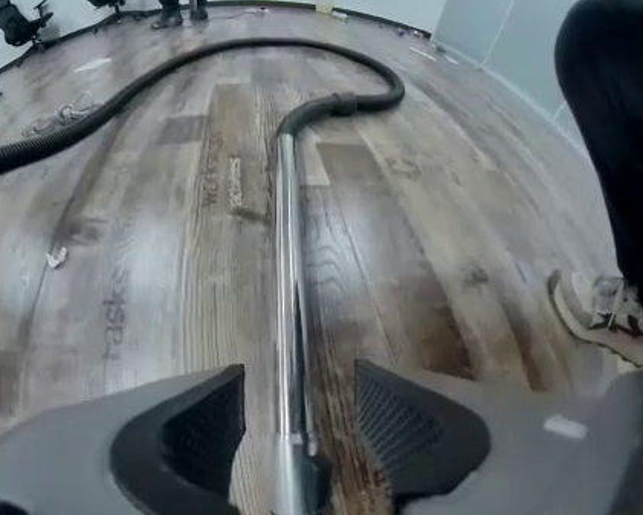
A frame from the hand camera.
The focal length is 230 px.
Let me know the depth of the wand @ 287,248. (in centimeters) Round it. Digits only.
24
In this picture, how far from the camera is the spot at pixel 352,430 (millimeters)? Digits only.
179
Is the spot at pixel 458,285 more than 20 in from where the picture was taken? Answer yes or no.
no
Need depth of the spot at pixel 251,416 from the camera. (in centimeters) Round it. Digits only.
17
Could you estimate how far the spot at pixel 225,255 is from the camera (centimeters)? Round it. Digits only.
24
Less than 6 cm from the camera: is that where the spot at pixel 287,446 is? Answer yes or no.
no
